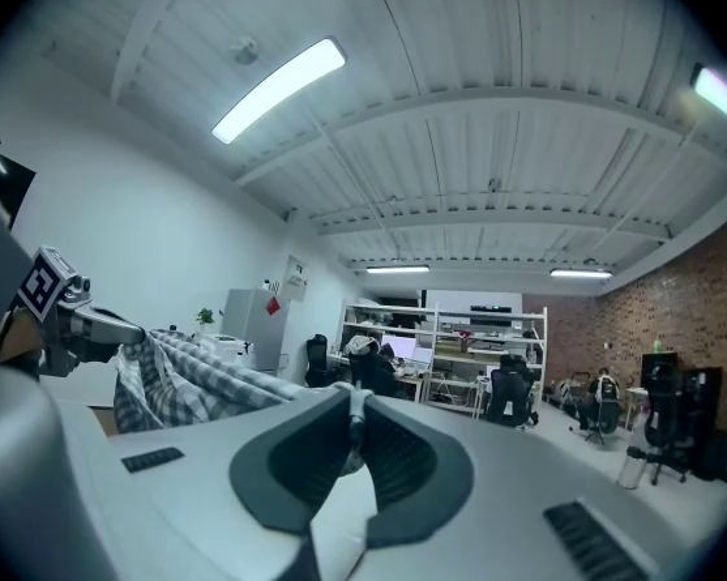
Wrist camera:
Prompt: As seen in the photo, which lies farther from the camera: the point at (x=273, y=358) or the point at (x=315, y=341)?
Response: point at (x=315, y=341)

Prompt: Determine the additional camera distance of the point at (x=286, y=234) over the point at (x=217, y=353). (in meters)
Response: 1.54

Prompt: The point at (x=478, y=286) — depth? (in meters)
Response: 3.65

Prompt: i need the depth for the point at (x=287, y=229)
(in meters)
Response: 2.66

